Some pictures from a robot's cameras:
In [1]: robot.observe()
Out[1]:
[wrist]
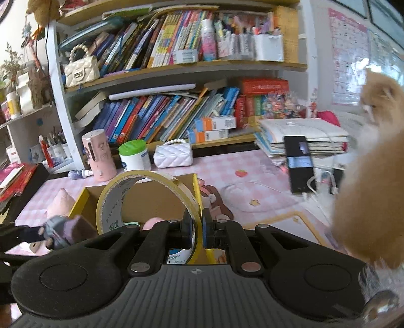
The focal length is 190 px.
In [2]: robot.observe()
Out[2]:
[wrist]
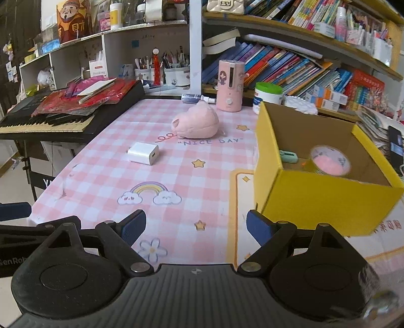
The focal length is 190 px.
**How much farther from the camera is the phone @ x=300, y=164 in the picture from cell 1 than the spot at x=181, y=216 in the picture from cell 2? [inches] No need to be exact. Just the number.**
6

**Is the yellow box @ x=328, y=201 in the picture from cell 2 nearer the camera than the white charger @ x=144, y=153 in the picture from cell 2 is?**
Yes

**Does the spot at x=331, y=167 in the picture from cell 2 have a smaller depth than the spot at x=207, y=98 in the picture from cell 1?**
Yes

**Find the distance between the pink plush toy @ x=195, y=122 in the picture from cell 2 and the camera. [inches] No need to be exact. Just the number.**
16

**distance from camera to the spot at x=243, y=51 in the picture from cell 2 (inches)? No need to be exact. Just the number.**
23

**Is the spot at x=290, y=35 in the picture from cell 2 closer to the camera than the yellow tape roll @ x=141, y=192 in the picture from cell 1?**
No

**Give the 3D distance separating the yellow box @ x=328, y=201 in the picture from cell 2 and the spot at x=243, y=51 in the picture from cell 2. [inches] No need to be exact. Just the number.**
24

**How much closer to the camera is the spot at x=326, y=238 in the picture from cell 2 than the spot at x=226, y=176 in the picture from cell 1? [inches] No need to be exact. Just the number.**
19

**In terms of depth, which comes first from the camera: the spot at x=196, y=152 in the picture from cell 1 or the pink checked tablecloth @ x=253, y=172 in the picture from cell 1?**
pink checked tablecloth @ x=253, y=172 in the picture from cell 1

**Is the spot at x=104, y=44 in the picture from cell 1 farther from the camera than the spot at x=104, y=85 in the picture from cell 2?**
No

